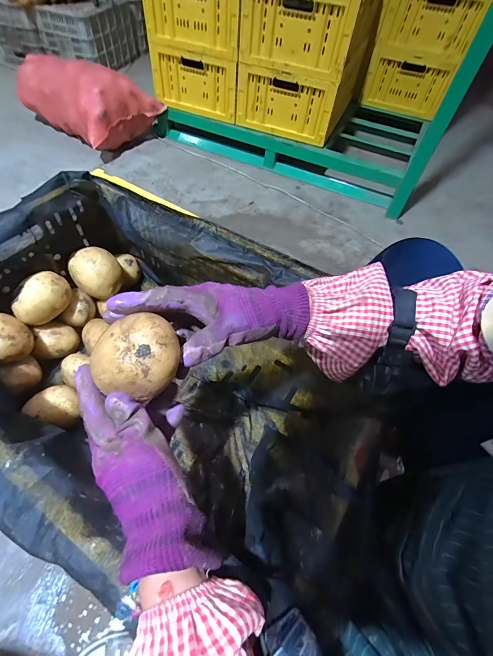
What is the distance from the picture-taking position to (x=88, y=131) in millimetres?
1304

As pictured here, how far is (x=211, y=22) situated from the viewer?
3.702ft

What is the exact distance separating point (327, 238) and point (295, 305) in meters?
0.99

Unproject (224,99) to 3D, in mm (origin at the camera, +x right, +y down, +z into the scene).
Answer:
(-94, -984, 1334)

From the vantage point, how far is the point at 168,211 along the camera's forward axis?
1.636 feet

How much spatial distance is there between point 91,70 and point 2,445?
58.86 inches

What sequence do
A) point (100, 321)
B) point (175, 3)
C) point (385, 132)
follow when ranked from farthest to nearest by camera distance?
point (385, 132), point (175, 3), point (100, 321)

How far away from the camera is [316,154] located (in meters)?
1.36

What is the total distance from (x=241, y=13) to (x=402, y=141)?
1.06 meters

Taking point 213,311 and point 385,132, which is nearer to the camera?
point 213,311

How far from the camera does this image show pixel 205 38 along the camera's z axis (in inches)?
46.40

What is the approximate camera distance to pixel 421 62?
6.388 ft

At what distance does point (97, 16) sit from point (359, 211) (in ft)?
5.81

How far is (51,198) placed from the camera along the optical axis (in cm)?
48.8

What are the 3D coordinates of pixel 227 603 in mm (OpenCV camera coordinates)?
(-12, 172, 197)

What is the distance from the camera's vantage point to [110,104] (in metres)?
1.28

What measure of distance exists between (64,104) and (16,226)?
4.080 feet

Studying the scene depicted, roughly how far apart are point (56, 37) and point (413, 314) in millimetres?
2460

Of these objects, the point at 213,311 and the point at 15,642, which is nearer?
the point at 213,311

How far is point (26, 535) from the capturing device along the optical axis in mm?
257

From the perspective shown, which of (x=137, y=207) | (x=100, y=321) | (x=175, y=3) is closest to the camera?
(x=137, y=207)

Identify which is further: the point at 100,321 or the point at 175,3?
the point at 175,3

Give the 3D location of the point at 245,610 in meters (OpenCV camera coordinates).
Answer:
(-0.001, 0.176, 0.197)
